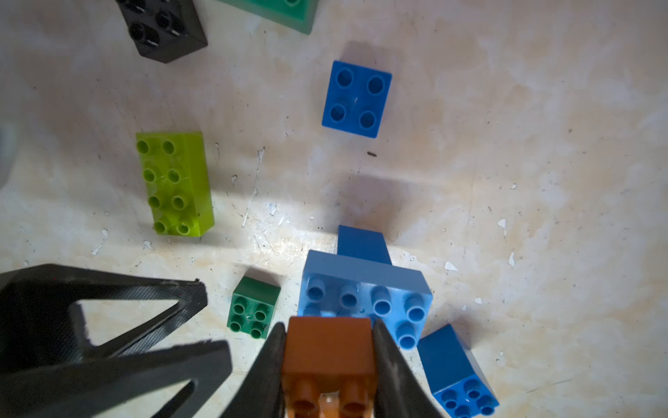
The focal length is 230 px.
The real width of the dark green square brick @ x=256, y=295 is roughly 3 cm.
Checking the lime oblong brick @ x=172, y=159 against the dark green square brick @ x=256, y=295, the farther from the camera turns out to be the dark green square brick.
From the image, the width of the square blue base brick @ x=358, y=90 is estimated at 3 cm.
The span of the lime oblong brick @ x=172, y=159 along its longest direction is 6 cm.
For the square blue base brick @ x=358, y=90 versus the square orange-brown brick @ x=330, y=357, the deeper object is the square blue base brick.
